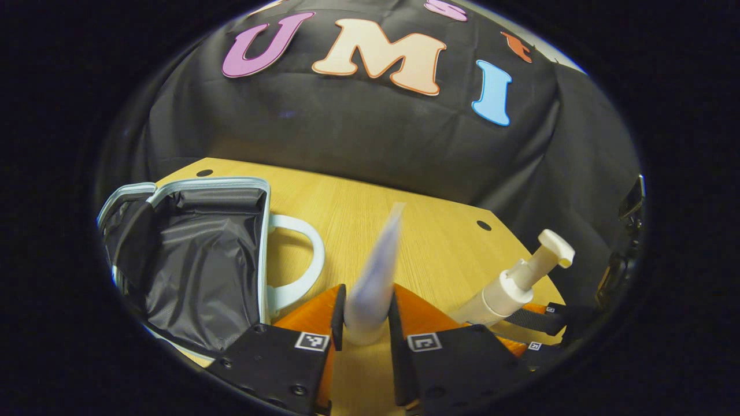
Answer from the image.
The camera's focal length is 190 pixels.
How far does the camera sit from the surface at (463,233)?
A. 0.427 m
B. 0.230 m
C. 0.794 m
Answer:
A
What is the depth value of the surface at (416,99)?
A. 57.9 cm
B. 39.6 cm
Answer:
B
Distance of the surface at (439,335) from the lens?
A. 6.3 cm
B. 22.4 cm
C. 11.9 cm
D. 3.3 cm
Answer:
A
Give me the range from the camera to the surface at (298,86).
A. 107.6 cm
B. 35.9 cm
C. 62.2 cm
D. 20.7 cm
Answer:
B
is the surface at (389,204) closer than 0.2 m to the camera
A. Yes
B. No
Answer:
B
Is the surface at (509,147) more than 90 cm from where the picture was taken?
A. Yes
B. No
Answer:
B
